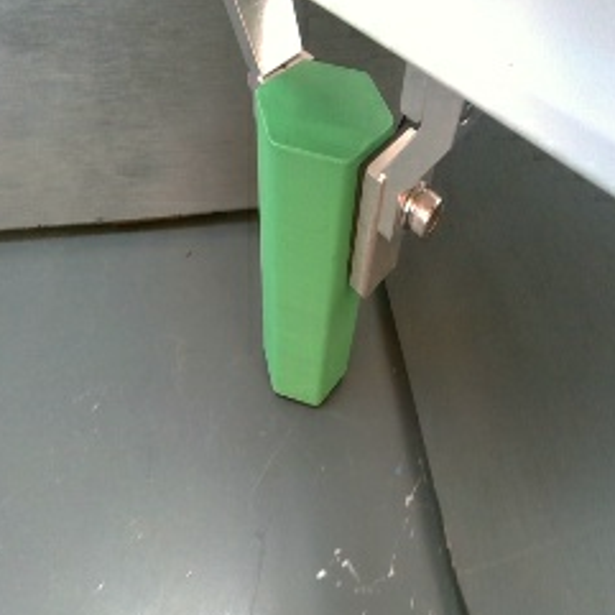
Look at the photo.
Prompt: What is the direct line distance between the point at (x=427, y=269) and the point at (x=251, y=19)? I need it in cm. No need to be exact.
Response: approximately 12cm

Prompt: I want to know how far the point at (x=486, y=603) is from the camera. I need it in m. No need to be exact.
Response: approximately 0.14m

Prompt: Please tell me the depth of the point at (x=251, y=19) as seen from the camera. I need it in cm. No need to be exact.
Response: approximately 13cm

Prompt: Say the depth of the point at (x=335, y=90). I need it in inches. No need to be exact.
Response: approximately 5in

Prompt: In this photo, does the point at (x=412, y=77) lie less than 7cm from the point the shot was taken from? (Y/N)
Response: N

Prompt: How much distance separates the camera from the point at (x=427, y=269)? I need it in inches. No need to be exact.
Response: approximately 8in

